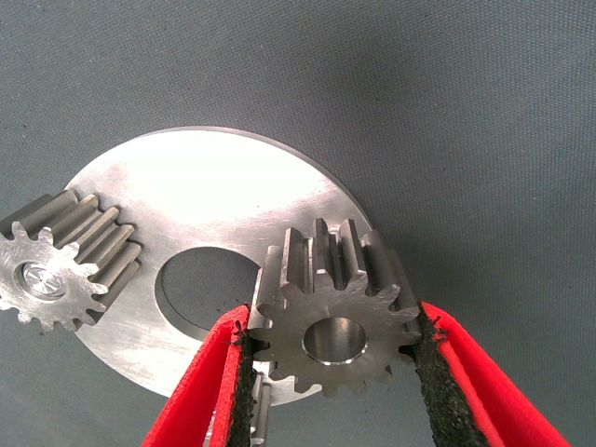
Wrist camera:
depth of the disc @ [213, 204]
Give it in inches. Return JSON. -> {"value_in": 5.0}
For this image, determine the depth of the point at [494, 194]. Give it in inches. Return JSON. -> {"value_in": 5.1}
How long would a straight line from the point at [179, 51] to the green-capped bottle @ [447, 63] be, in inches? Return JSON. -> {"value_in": null}
